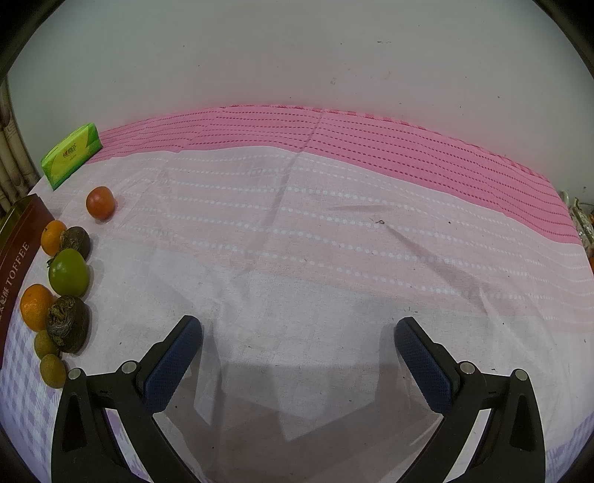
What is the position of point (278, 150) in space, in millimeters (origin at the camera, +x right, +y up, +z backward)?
(-19, 101, -211)

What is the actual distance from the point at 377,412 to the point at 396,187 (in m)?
0.172

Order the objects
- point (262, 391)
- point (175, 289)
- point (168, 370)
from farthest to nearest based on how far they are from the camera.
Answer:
point (175, 289)
point (262, 391)
point (168, 370)

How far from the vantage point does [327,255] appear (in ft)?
0.453

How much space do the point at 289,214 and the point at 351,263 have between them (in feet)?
0.181

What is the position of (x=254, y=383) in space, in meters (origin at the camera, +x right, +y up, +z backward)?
(-0.021, -0.062, -0.095)

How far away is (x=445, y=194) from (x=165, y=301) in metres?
0.248

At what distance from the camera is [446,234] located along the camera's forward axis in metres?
0.149

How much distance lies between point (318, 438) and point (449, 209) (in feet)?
0.652

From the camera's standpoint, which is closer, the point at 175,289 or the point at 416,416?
the point at 416,416

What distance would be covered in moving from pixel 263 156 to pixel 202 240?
0.106 m

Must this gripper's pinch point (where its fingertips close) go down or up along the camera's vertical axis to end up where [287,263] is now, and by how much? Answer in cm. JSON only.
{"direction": "up", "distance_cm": 3.0}

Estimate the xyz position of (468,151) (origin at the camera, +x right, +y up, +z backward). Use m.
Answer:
(0.248, 0.146, -0.242)

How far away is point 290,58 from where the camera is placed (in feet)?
0.775

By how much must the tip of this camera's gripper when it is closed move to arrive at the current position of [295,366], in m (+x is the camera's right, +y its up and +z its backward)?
(-0.003, -0.019, 0.029)

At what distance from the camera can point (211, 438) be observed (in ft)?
0.248

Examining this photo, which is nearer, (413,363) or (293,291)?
(413,363)

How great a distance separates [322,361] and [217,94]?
0.393m

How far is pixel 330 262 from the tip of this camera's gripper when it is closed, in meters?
0.036

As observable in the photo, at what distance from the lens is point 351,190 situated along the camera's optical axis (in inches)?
6.85

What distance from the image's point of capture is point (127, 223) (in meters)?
0.159

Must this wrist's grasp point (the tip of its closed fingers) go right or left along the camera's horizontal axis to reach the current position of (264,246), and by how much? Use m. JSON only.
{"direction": "left", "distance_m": 0.022}

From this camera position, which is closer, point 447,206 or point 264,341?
point 264,341

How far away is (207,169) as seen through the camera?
198mm

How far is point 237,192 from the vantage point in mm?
174

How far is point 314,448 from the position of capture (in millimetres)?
75

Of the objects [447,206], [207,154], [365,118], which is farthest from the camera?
[365,118]
